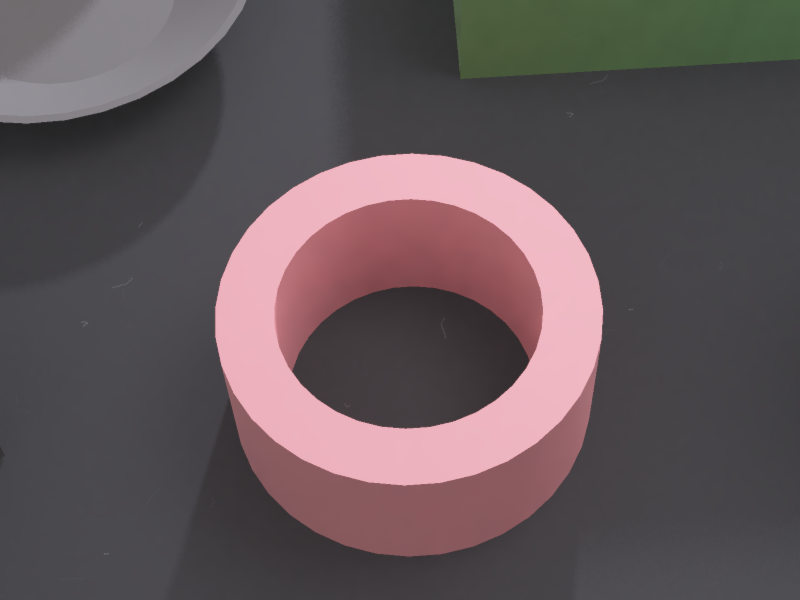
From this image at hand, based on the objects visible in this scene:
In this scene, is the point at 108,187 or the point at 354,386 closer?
the point at 354,386

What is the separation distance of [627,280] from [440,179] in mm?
77

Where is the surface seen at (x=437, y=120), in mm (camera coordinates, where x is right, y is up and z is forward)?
(13, 62, 546)

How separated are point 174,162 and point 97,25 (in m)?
0.07

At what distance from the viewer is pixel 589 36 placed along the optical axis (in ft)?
1.77

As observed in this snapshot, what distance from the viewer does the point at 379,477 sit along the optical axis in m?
0.42

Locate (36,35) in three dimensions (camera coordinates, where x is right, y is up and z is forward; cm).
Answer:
(-12.9, 9.4, 56.6)

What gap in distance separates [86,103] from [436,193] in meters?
0.13

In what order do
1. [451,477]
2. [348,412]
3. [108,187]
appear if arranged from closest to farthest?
1. [451,477]
2. [348,412]
3. [108,187]

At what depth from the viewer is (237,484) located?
1.559 ft

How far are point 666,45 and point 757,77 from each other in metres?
0.04

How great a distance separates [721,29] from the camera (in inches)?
21.27

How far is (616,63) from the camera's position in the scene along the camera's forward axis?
55.3 centimetres

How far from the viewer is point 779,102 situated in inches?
21.49

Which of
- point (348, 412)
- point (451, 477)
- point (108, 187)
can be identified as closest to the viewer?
point (451, 477)

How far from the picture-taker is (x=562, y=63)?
551 mm

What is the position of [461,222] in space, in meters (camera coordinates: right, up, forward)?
(0.018, 0.023, 0.474)

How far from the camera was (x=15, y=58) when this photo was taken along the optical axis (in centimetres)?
56.1

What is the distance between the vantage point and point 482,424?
430mm

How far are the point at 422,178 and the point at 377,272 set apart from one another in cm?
4.1

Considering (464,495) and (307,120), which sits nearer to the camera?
(464,495)

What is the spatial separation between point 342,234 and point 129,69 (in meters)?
0.12
